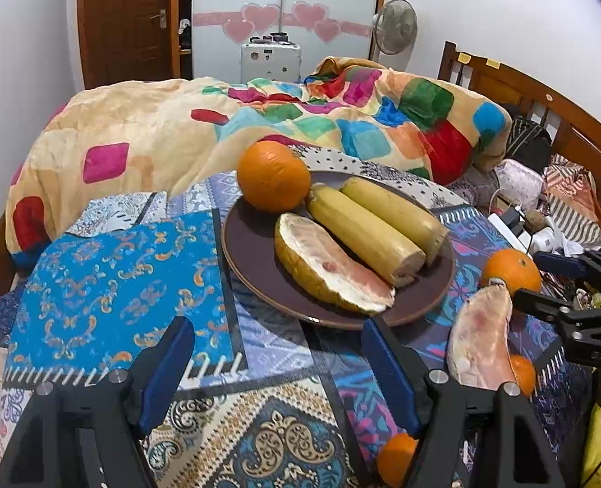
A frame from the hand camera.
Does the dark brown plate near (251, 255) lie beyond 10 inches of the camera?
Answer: No.
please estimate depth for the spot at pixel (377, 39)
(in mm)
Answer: About 1315 millimeters.
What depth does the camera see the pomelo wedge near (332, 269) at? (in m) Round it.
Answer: About 0.18 meters.
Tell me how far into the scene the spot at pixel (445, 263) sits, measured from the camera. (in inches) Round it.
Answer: About 8 inches.
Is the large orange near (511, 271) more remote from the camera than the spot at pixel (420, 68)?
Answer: No.
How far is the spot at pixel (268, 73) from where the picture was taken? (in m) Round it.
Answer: About 1.42 meters.
